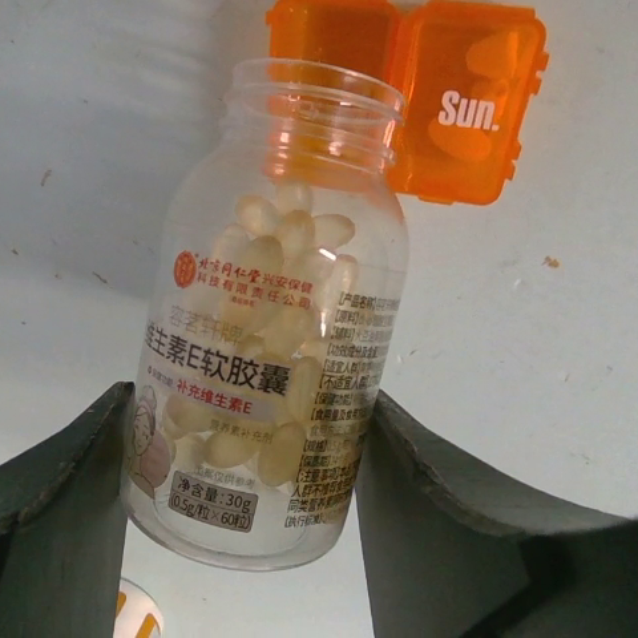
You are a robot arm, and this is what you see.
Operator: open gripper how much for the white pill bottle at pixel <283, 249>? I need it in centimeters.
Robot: about 4.6 cm
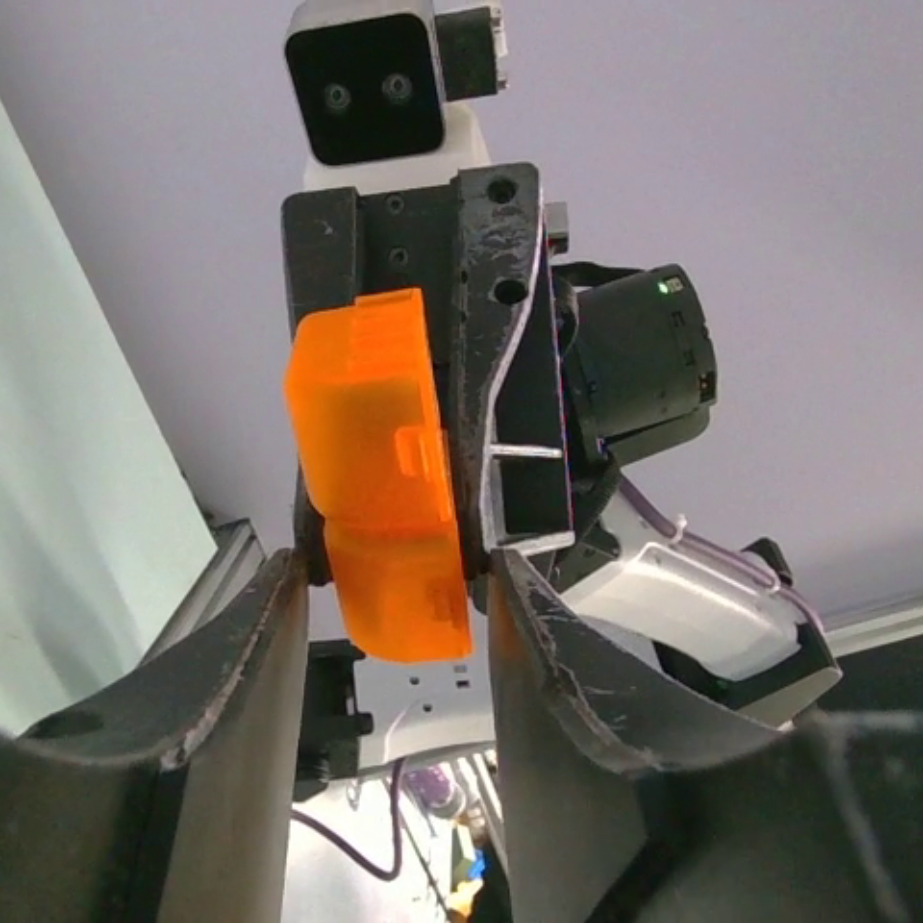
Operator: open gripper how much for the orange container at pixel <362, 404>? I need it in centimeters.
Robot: about 2.3 cm
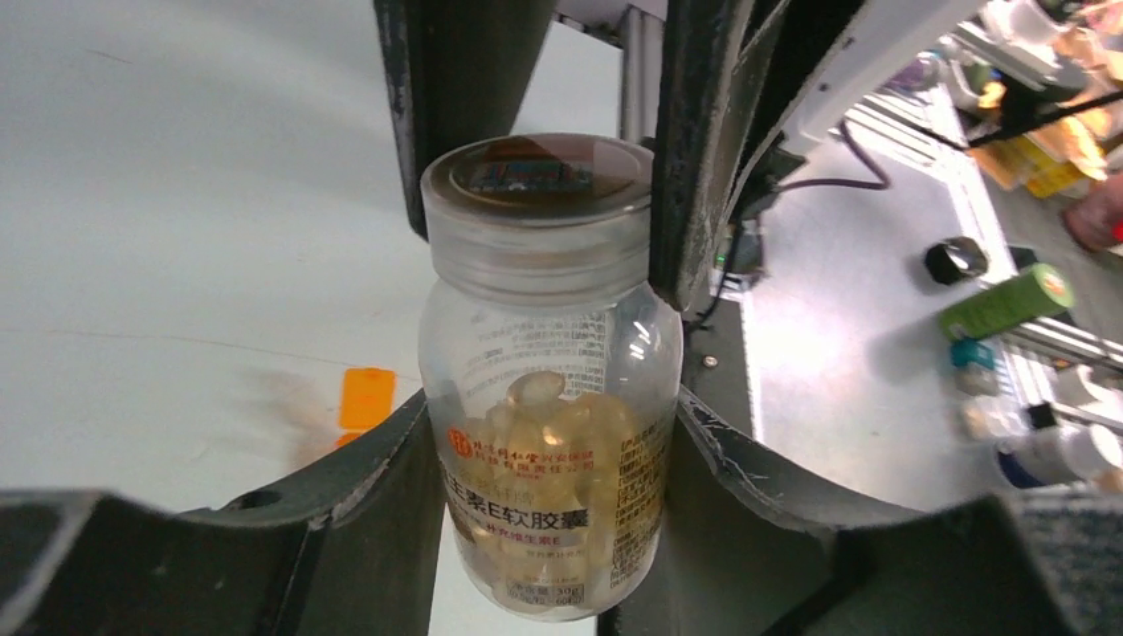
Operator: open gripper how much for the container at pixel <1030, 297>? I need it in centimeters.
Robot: about 4.3 cm
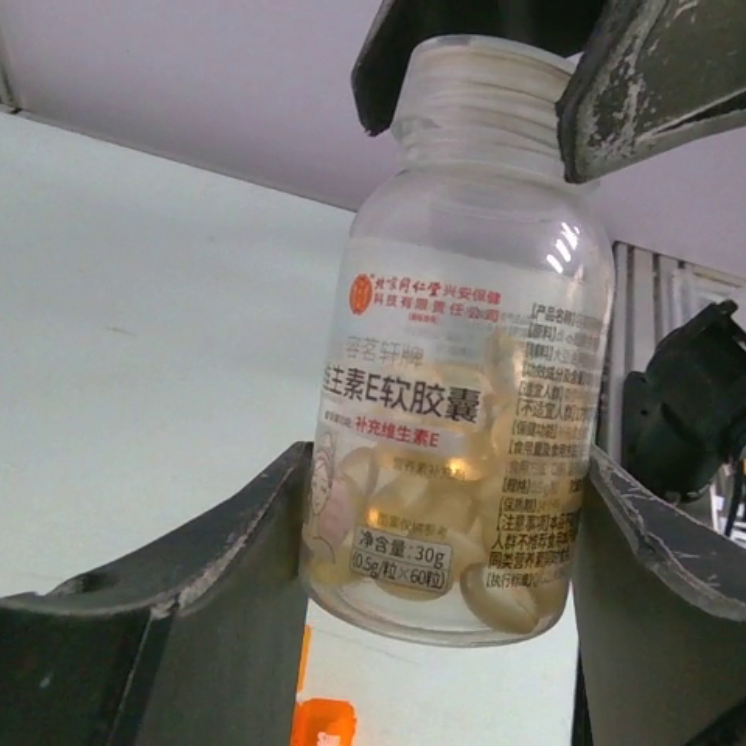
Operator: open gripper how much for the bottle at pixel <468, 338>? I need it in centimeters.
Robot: about 4.6 cm
